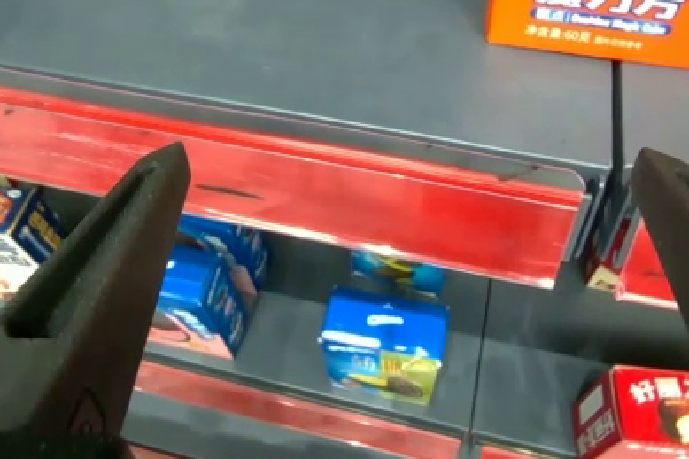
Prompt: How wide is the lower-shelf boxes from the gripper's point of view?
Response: I'd put it at 10.6 cm.

